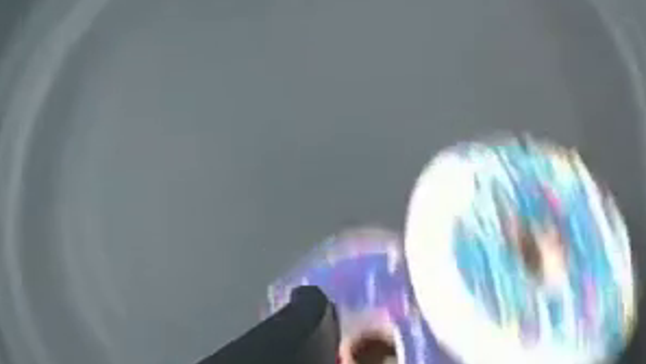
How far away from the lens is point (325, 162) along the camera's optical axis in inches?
6.73

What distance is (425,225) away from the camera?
13.2 cm

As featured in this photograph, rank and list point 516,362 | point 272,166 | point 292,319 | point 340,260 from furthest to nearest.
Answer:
point 272,166, point 340,260, point 516,362, point 292,319

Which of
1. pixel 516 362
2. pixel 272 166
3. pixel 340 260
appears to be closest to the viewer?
pixel 516 362

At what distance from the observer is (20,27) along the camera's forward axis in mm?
189

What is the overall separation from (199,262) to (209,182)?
0.020 m

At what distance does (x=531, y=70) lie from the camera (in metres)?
0.163

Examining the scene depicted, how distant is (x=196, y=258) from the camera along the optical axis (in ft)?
0.568

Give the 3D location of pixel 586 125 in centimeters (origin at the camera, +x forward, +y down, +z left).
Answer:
(15.5, -1.3, -6.0)

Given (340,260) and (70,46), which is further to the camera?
(70,46)

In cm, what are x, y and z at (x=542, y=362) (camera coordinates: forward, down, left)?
(12.4, 3.3, -4.0)

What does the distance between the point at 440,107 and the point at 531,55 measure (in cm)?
2.5

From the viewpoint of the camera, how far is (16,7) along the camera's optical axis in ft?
0.618

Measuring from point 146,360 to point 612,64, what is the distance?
4.92 inches

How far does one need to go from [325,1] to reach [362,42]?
0.015 meters

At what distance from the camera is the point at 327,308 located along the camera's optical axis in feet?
0.336

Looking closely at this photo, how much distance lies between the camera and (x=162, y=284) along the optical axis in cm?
17.3

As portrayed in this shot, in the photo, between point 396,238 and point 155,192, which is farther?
point 155,192

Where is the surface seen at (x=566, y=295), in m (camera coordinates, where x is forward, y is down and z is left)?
(0.125, 0.021, -0.045)

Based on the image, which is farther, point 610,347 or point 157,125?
point 157,125

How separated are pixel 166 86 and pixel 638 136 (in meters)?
0.115

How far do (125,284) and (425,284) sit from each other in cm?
7.8

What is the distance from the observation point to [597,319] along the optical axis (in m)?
0.125
